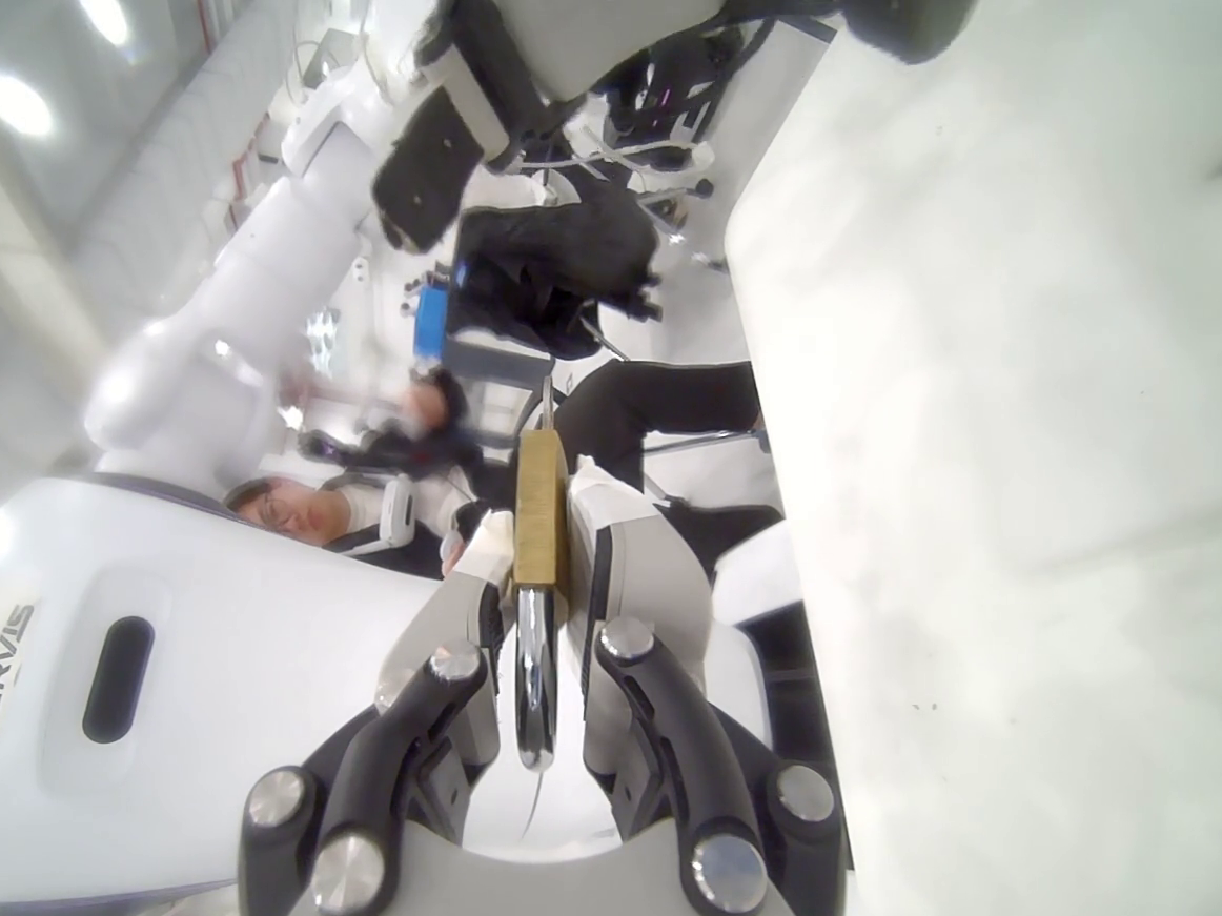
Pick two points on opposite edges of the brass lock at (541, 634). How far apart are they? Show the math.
Real span ≈ 7.4 cm
Endpoints: (541, 427), (541, 770)
Apparent span = 770 − 427 = 343 px
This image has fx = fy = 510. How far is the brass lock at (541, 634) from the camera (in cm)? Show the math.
Depth = focal length × real span ÷ apparent span = 510 × 7.4 ÷ 343 = 11.0 cm
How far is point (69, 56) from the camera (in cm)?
278.5
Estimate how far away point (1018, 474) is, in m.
0.20
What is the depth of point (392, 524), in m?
1.08
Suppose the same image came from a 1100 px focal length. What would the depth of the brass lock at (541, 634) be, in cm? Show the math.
Depth = focal length × real span ÷ apparent span = 1100 × 7.4 ÷ 343 = 23.7 cm
